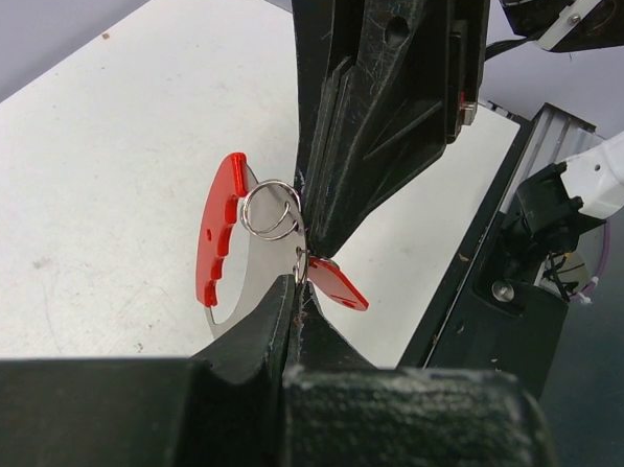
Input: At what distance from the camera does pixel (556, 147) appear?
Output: Approximately 68.9 centimetres
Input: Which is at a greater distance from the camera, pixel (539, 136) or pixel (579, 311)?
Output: Pixel (539, 136)
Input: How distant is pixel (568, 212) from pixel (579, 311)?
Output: Approximately 18.3 centimetres
